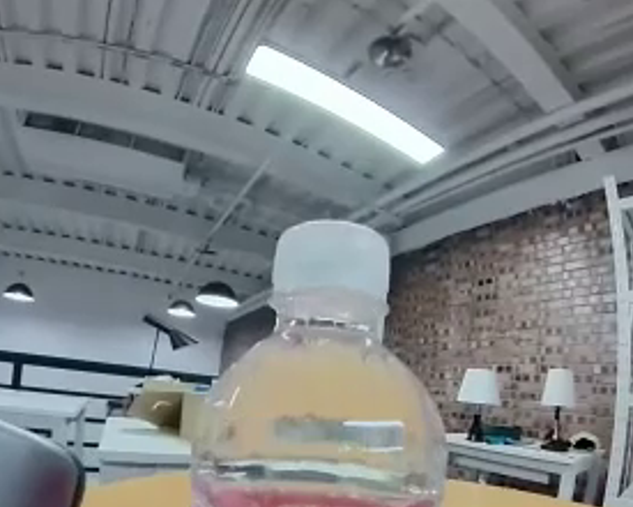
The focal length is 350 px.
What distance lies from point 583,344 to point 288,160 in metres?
2.599

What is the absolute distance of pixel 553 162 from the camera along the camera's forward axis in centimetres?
232.0

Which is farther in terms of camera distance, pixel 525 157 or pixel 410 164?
pixel 410 164

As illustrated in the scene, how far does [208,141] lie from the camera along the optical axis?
2.738 meters

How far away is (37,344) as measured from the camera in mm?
4592

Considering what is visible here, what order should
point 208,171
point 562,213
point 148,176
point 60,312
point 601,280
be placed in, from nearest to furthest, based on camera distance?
point 601,280 < point 562,213 < point 148,176 < point 208,171 < point 60,312

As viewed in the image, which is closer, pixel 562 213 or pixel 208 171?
pixel 562 213

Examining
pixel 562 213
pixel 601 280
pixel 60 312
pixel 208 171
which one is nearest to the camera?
pixel 601 280

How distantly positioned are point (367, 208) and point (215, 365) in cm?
424.2

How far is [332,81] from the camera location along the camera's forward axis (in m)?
1.749

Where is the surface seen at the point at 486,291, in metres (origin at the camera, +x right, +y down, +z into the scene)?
(1.281, 0.229, 2.498)

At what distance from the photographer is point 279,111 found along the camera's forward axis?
110.78 inches

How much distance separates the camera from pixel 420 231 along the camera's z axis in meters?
3.330

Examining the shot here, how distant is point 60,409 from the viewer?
1060mm

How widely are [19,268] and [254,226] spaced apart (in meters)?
4.002

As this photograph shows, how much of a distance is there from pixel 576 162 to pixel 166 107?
2.918 metres

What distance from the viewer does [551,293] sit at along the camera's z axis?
206.2 centimetres

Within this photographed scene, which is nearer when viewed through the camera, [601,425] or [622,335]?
[622,335]

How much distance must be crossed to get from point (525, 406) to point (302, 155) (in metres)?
2.637

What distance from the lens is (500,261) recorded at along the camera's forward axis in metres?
2.488

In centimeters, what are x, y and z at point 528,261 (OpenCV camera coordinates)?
(147.4, -2.0, 228.9)

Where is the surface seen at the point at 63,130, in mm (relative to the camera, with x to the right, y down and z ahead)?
(-2044, -1164, 2624)

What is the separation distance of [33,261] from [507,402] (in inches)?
262.63
